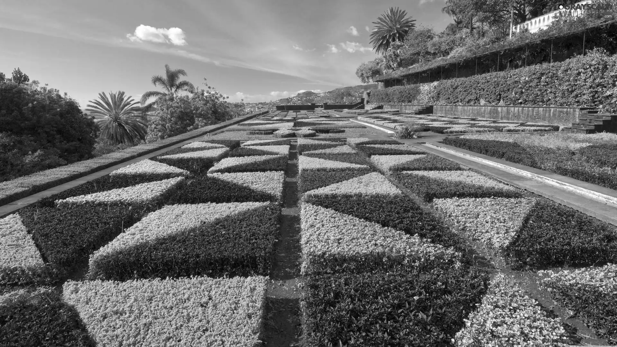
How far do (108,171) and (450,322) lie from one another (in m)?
7.94

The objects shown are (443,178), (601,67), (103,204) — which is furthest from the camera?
(601,67)

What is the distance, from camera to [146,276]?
3139mm

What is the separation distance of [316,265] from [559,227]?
2.80 meters

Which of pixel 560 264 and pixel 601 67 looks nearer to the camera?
pixel 560 264

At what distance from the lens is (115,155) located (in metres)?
9.20

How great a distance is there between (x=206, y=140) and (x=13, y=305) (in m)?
10.2

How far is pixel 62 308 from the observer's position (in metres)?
2.49

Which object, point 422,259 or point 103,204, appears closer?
point 422,259

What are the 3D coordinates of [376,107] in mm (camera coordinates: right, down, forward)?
(7579, -7399, 35875)

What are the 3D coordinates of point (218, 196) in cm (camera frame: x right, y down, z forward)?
(-147, 37, 526)

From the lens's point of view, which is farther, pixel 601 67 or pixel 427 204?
pixel 601 67

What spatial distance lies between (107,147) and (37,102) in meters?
6.22

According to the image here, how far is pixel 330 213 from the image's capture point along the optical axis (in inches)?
171

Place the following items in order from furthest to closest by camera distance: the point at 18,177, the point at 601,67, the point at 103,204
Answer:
the point at 601,67, the point at 18,177, the point at 103,204

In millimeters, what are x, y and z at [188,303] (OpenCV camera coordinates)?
(-940, 1018, 2502)

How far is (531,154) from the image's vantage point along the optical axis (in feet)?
24.2

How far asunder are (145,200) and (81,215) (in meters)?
0.87

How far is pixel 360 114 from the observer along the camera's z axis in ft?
89.1

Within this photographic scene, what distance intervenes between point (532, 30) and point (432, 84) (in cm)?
817

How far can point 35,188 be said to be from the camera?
228 inches

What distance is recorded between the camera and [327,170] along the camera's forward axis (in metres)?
7.04

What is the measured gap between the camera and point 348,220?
13.5 feet
